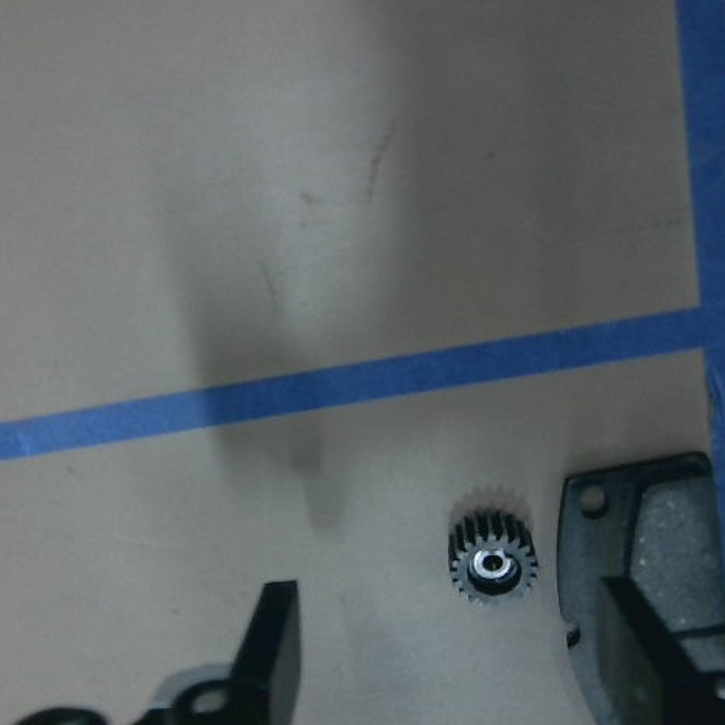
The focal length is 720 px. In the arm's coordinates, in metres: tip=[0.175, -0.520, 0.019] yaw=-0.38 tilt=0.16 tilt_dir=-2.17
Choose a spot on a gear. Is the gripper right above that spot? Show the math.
Gear: pixel (490, 549)
Spot straight below the gripper: (443, 561)
Gap right in the picture ≈ 0.011 m
Gap up in the picture ≈ 0.004 m
Picture right, in the arm's axes = (cos(yaw), sin(yaw)) = (cos(-0.38), sin(-0.38)) = (0.929, -0.371)
Picture up, in the arm's axes = (-sin(yaw), cos(yaw)) = (0.371, 0.929)
Move = gap right · picture right + gap up · picture up = 0.011 · (0.929, -0.371) + 0.004 · (0.371, 0.929) = (0.012, 0.000) m
New position = tip + move = (0.175, -0.520) + (0.012, 0.000) = (0.187, -0.520) m
Distance to move = √(0.012² + 0.000²) = 0.012 m
Lined up (within 0.02 m)? 0.012 < 0.02, so yes
